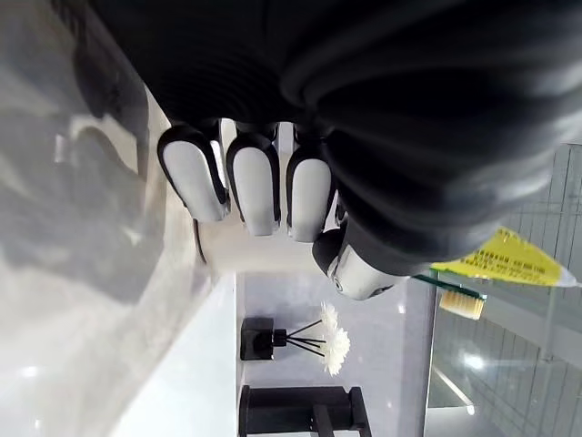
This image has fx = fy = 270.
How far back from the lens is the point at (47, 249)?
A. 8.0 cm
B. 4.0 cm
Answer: A. 8.0 cm
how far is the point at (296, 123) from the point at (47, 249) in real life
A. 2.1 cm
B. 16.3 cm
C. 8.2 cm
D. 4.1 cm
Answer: C. 8.2 cm
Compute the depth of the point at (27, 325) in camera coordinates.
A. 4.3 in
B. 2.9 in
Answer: B. 2.9 in
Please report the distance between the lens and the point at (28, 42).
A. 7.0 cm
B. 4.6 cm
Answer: A. 7.0 cm
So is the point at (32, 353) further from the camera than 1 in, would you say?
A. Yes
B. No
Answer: A. Yes
